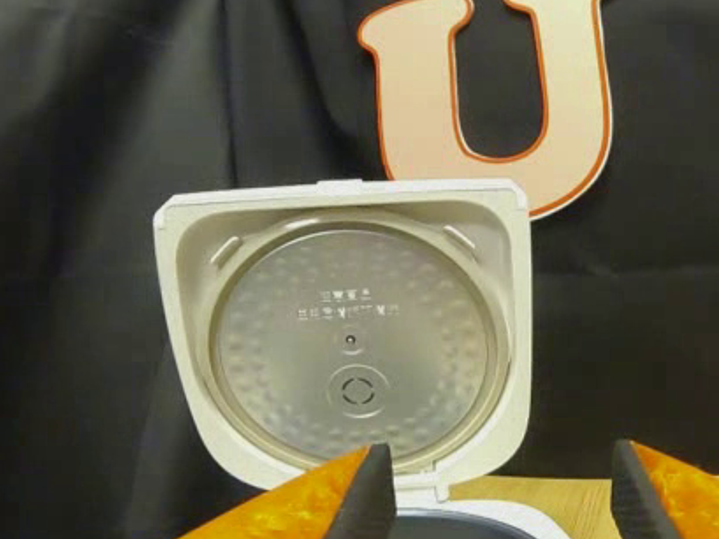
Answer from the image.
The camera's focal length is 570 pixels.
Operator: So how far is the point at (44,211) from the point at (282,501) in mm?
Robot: 654
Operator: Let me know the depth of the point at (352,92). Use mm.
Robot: 757
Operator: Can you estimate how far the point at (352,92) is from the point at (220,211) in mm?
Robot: 495
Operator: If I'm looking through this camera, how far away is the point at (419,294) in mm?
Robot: 347
